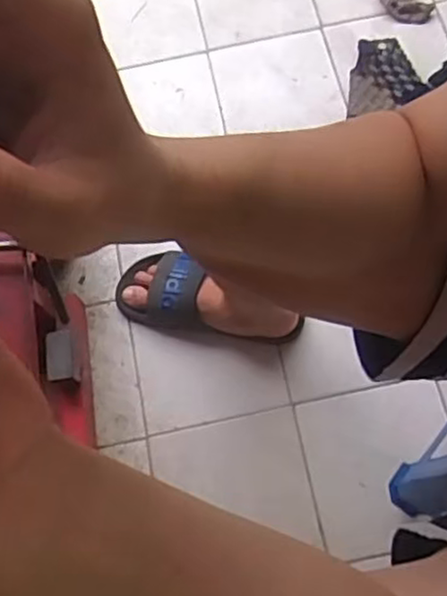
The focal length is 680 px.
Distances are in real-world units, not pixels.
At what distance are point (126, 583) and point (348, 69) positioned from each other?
96.5cm

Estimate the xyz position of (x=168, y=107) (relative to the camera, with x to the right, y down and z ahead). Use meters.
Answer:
(-0.087, -0.303, 1.062)

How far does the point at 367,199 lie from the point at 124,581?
211 millimetres

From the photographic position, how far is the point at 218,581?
0.257 m

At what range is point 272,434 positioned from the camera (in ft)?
2.980

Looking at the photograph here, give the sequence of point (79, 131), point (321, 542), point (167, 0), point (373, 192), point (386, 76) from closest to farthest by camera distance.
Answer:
point (79, 131) < point (373, 192) < point (321, 542) < point (386, 76) < point (167, 0)

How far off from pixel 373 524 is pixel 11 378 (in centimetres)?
74.1

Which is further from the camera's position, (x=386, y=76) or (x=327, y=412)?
(x=386, y=76)

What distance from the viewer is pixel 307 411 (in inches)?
35.77

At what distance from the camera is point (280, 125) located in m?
1.037

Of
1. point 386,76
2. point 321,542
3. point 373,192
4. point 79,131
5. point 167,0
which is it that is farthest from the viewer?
point 167,0

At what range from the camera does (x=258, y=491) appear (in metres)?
0.893

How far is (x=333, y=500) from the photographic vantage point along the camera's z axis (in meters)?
0.882

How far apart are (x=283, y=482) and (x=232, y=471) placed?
0.066 meters

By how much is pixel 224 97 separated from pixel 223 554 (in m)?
0.898

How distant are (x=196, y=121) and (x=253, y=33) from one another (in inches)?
7.01

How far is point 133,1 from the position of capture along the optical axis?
3.729 ft

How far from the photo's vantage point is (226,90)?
1.065m

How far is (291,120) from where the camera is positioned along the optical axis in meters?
1.043

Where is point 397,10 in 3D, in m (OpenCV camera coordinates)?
(0.277, -0.459, 1.043)

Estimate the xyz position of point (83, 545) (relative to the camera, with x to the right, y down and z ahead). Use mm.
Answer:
(-42, 74, 218)

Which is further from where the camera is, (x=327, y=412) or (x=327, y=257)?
(x=327, y=412)
